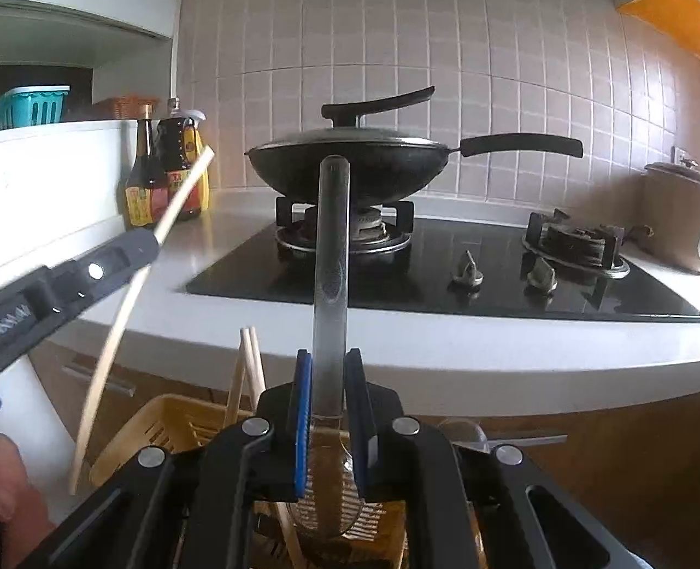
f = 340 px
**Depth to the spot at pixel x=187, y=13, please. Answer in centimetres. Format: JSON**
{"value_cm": 61.2}

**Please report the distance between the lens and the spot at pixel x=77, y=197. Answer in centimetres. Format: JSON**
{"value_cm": 46.4}

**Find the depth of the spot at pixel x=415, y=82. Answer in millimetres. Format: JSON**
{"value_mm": 665}

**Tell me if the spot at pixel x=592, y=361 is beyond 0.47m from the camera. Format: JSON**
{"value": false}

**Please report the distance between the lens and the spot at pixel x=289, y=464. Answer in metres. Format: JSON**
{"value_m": 0.070}

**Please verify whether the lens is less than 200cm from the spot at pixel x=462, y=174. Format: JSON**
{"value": true}

